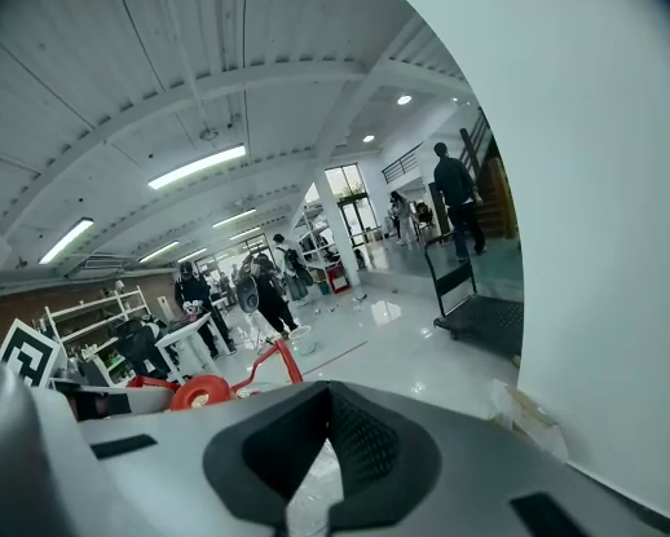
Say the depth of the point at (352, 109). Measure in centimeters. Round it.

Approx. 221 centimeters.

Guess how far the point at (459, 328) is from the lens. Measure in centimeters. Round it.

Approx. 135 centimeters.

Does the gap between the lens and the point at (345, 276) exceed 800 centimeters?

No.

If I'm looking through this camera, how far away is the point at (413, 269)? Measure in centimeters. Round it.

Approx. 288 centimeters.

